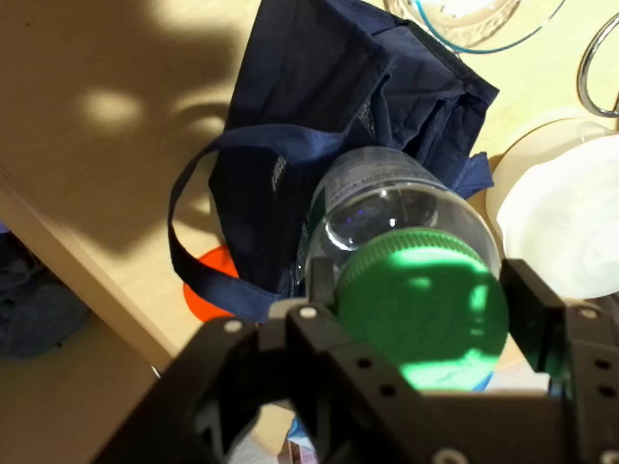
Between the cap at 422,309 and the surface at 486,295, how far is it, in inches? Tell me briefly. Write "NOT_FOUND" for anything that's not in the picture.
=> Somewhere around 0.8 inches.
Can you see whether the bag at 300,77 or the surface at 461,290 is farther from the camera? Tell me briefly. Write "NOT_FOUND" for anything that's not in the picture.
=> It's the bag at 300,77.
